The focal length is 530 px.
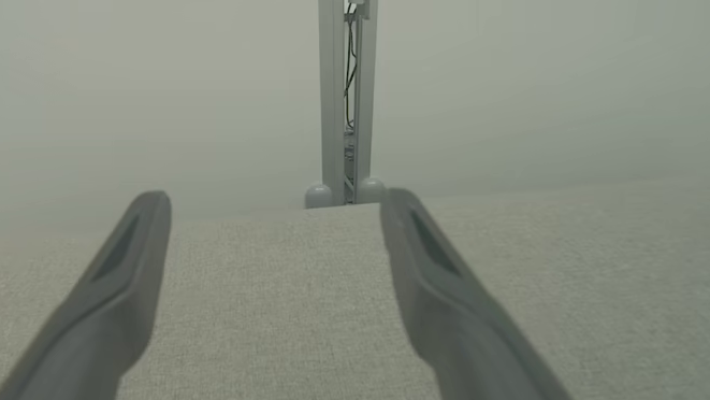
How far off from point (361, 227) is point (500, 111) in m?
0.425

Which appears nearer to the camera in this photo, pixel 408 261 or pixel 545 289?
pixel 408 261

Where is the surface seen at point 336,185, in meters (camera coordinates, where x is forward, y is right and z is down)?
(0.787, -0.029, -0.022)

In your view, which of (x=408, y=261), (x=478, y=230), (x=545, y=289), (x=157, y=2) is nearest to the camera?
(x=408, y=261)

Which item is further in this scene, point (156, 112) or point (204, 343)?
point (156, 112)

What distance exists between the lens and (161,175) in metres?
0.726

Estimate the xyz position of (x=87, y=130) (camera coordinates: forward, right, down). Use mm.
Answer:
(681, -368, -95)

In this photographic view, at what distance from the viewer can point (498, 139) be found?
2.640ft

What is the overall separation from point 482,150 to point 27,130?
0.651 meters

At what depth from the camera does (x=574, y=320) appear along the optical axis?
33.4 cm

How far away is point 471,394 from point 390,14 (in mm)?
683

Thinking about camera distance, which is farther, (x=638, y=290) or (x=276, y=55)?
(x=276, y=55)

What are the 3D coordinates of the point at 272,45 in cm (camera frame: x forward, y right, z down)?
(68.0, -11.0, -20.5)

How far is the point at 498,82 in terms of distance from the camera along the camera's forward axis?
0.764 meters

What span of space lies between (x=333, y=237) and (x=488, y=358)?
35.6cm

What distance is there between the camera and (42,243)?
420mm

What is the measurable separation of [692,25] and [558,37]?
19.2cm

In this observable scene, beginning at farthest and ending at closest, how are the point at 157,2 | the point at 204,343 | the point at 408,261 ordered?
the point at 157,2, the point at 204,343, the point at 408,261

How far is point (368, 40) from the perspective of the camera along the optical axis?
0.707 metres

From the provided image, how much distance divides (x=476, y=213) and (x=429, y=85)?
33.6 cm

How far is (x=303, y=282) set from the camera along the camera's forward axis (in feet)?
1.216

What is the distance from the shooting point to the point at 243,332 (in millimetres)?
322

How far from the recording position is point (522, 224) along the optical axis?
1.447 ft
